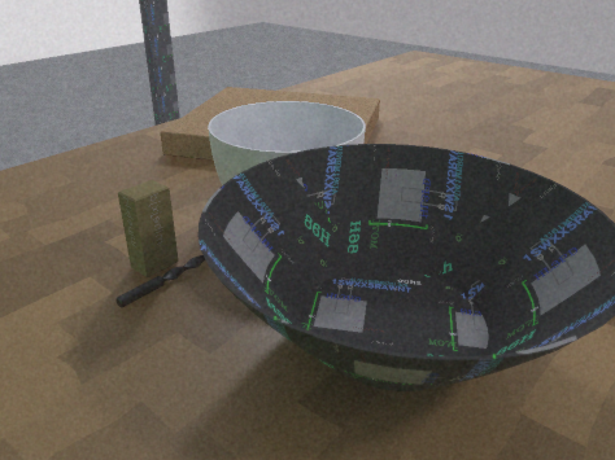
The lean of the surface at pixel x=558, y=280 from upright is 37 deg.
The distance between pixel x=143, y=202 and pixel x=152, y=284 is 4 centimeters.
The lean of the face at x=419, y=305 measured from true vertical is 90 deg.
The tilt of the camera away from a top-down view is 60 deg.
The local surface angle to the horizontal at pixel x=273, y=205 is 54 deg.
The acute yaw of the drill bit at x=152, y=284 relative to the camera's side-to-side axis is 50 deg.
